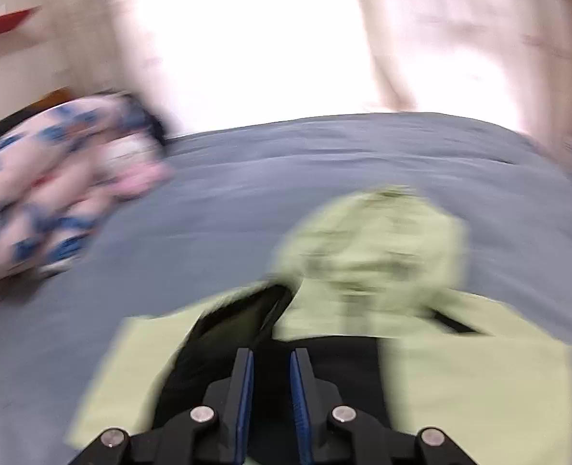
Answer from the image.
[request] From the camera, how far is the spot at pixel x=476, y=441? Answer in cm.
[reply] 17.7 cm
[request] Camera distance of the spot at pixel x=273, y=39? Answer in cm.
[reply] 88.4 cm
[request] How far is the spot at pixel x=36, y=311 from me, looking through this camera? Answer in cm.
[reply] 42.9 cm
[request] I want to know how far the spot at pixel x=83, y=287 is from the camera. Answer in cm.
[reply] 46.2 cm
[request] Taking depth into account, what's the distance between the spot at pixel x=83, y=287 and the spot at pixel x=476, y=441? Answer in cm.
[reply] 65.0 cm
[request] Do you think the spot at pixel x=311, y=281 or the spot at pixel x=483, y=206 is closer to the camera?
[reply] the spot at pixel x=311, y=281
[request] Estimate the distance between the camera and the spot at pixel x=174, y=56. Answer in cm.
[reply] 94.1 cm
